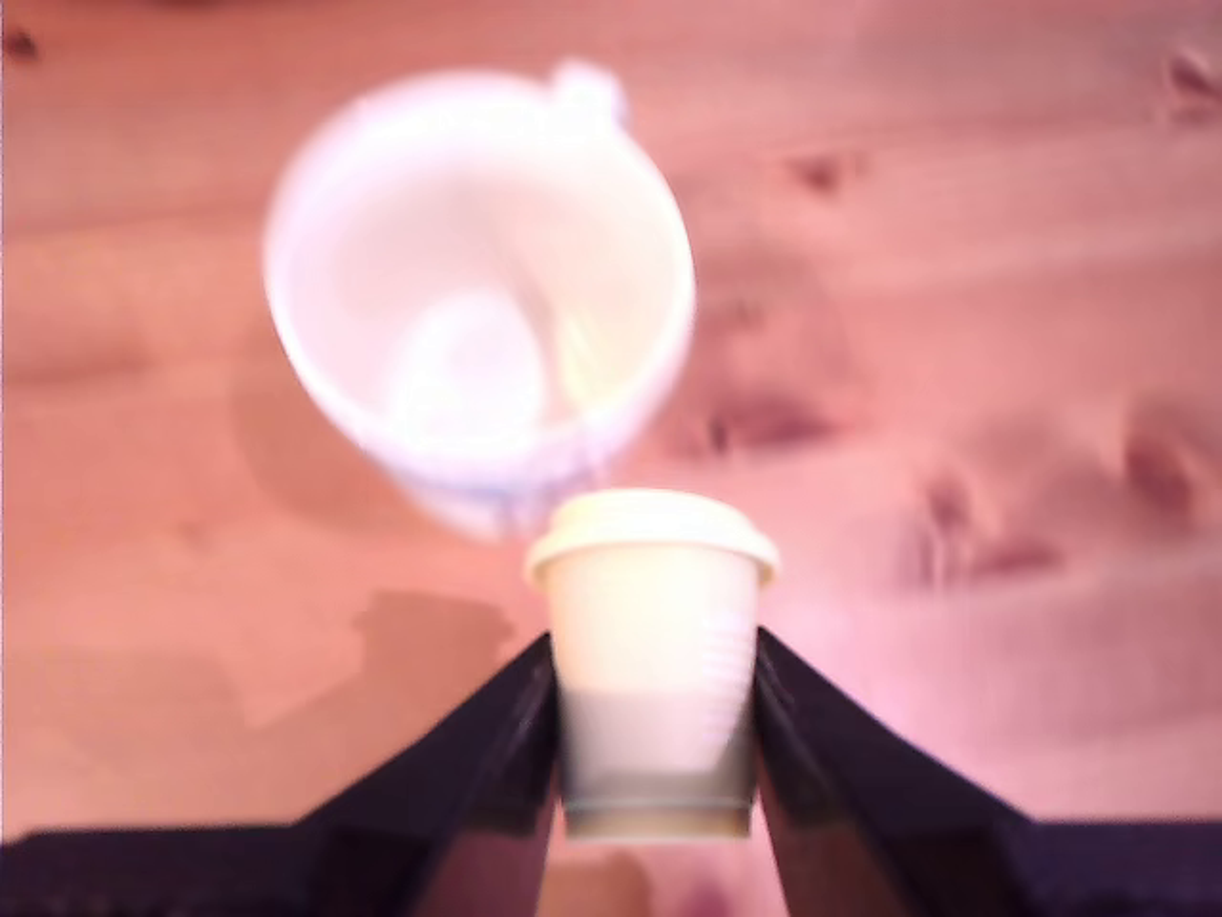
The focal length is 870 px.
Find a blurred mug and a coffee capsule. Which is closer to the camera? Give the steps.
Blurred mug: pixel (476, 287), depth ≈ 24.7 cm
Coffee capsule: pixel (653, 648), depth ≈ 11.0 cm
Compare the depths: 11.0 < 24.7
Closer: coffee capsule
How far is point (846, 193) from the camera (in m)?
0.281
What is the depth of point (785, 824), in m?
0.106
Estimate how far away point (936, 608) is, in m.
0.243
